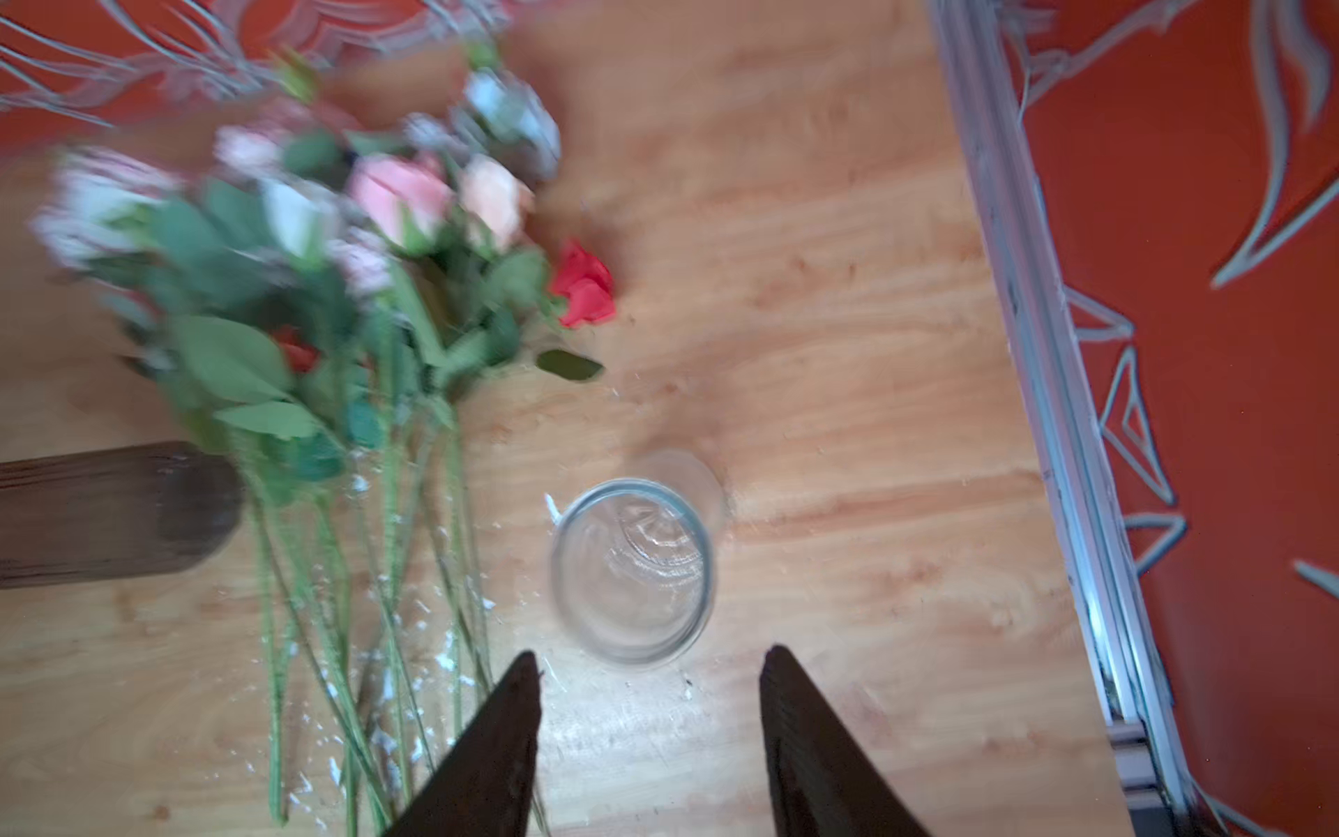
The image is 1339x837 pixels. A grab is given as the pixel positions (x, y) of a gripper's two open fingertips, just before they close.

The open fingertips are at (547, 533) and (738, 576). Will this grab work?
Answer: Yes

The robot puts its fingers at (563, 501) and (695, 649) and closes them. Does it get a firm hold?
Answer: Yes

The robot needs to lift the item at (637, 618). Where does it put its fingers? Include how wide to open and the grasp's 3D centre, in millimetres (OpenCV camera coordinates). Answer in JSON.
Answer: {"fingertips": [[564, 493], [723, 624]], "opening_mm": 90, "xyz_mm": [-6, 65, 213]}

